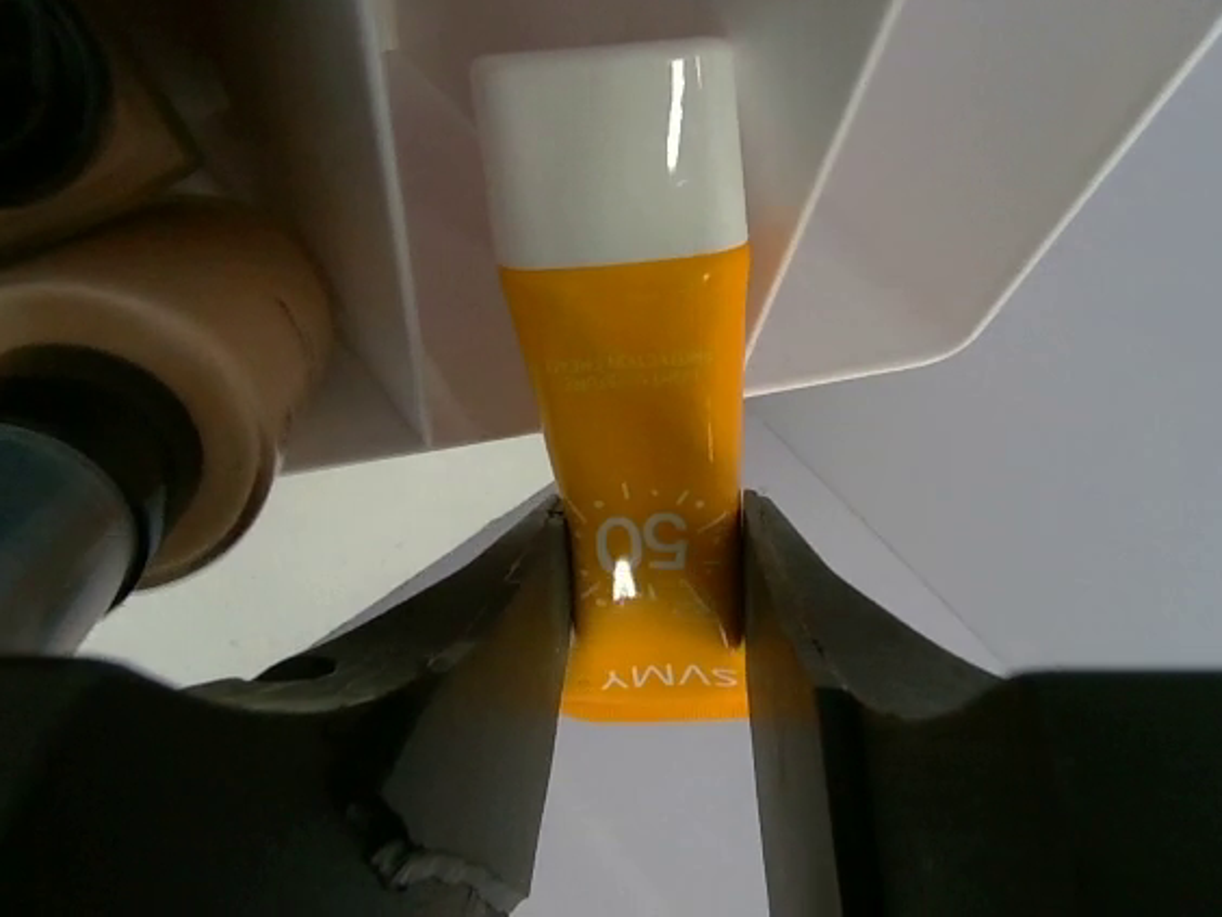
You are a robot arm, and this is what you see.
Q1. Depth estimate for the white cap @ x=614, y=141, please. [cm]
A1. Seen from the camera, the white cap @ x=614, y=141 lies at a depth of 10.4 centimetres.

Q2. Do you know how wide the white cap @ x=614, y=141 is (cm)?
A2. The physical width of the white cap @ x=614, y=141 comes out to 3.2 centimetres.

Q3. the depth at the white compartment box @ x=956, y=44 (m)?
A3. Relative to the camera, the white compartment box @ x=956, y=44 sits at a depth of 0.131 metres.

